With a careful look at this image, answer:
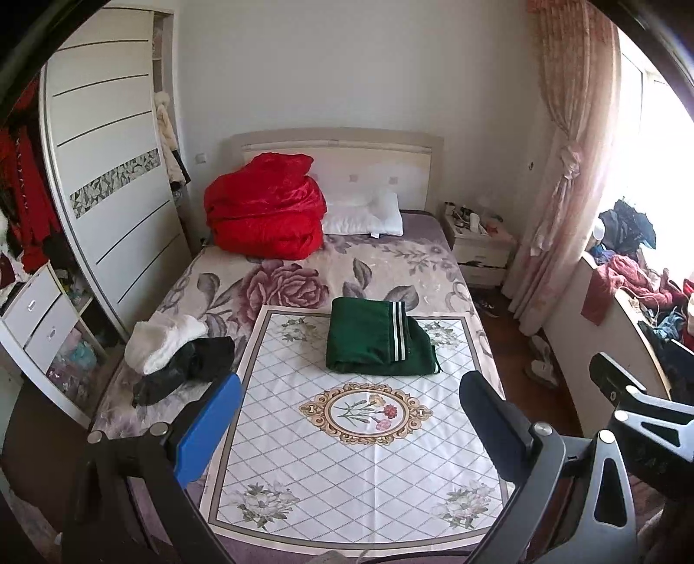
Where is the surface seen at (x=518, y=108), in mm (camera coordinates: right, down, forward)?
(1246, -1404, 1304)

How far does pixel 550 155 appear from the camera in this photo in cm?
115.4

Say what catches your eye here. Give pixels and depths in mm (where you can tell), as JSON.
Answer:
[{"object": "wardrobe", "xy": [108, 195]}, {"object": "folded green garment", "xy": [378, 339], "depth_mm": 869}, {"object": "white pillow", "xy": [365, 213], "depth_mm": 1519}, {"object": "red quilt", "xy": [265, 213], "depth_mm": 1178}, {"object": "black garment", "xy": [186, 368], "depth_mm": 720}, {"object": "nightstand", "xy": [479, 242], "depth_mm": 1598}]

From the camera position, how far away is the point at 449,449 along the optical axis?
653 mm

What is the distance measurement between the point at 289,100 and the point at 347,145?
0.543 m

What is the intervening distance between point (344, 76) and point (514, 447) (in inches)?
76.68

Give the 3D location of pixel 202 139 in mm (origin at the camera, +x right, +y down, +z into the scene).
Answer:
(-1195, -1230, 1553)

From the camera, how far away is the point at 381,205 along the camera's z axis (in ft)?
5.047

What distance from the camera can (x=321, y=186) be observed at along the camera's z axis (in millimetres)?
1660

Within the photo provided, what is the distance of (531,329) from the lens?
62.57 inches

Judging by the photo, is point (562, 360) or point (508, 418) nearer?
point (508, 418)

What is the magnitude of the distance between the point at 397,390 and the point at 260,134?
1.788 meters

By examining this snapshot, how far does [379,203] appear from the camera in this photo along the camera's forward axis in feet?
5.085

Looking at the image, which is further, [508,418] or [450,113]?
[450,113]

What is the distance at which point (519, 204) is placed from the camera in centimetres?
175.3

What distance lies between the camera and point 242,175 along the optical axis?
1.190 meters

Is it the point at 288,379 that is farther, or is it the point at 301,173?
the point at 301,173

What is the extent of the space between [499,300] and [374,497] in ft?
6.100
